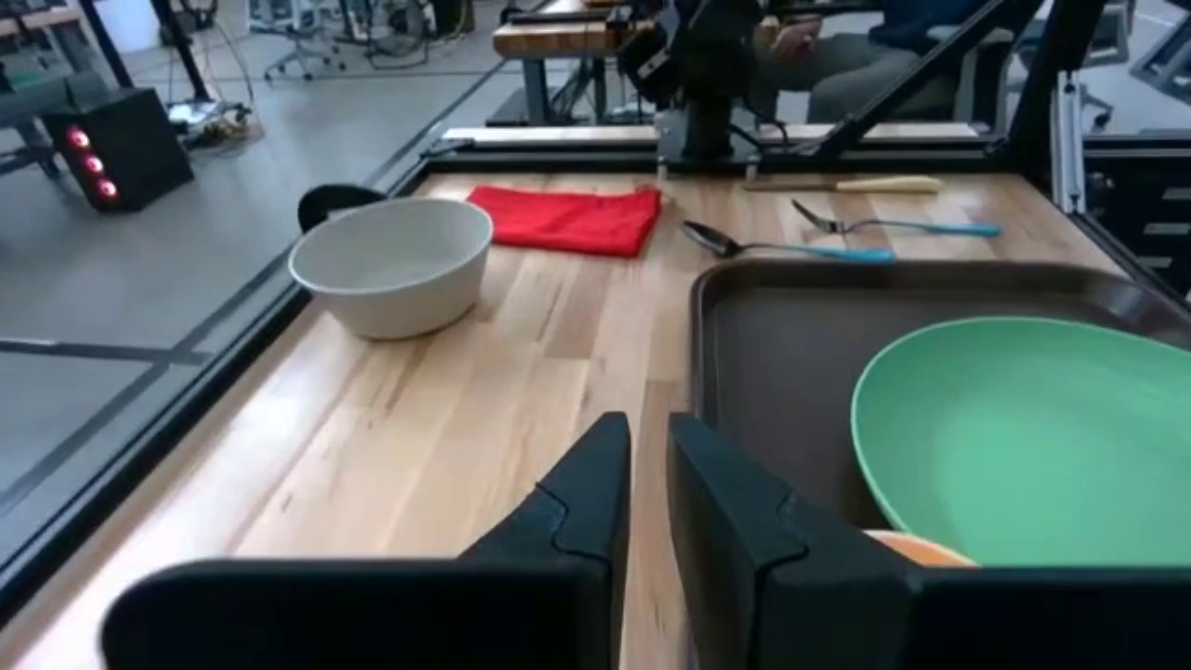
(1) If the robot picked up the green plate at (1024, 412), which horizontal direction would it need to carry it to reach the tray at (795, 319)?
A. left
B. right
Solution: A
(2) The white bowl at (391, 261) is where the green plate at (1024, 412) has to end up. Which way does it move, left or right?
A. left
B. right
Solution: A
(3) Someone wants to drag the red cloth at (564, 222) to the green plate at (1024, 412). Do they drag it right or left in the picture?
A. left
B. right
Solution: B
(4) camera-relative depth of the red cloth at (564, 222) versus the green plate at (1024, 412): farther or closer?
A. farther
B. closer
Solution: A
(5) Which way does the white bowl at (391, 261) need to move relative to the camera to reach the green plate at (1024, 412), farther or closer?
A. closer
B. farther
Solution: A
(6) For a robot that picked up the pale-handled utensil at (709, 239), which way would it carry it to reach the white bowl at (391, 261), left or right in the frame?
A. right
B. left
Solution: B
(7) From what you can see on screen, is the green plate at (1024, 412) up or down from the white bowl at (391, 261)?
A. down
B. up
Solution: A
